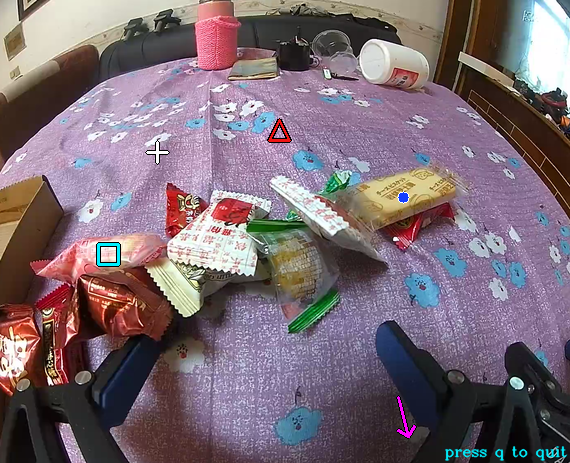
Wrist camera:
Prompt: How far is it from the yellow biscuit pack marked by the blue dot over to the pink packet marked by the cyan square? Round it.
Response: ~16 cm.

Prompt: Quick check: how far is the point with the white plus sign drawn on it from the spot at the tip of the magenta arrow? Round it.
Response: ~26 cm.

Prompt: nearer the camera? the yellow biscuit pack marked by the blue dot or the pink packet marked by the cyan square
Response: The pink packet.

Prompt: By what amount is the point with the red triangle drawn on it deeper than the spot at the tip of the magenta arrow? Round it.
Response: ~13 cm.

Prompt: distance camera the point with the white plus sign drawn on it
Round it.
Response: ~19 cm.

